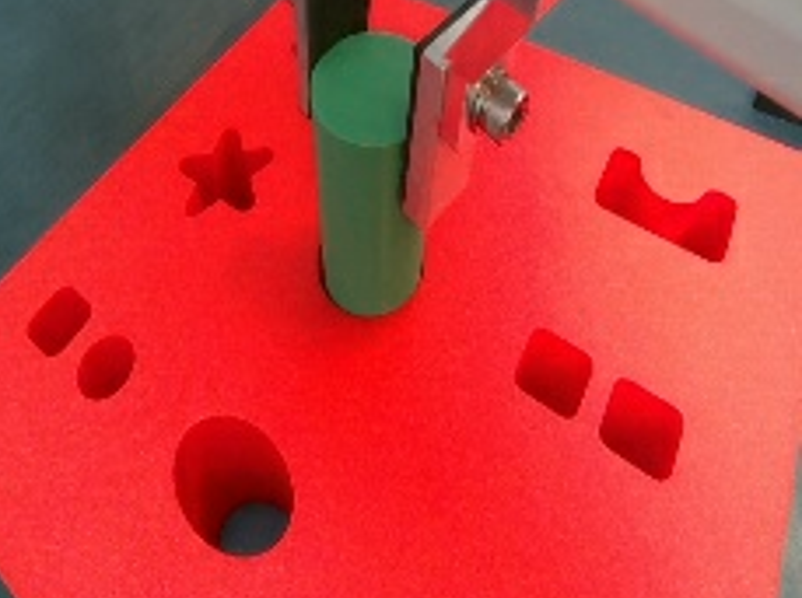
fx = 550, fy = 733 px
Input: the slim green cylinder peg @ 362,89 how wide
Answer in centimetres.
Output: 2.1 centimetres
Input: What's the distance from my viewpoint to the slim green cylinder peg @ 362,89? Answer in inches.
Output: 5.4 inches
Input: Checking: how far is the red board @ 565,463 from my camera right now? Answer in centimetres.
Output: 14.5 centimetres
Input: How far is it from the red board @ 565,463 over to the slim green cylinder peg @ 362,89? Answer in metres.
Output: 0.091 metres
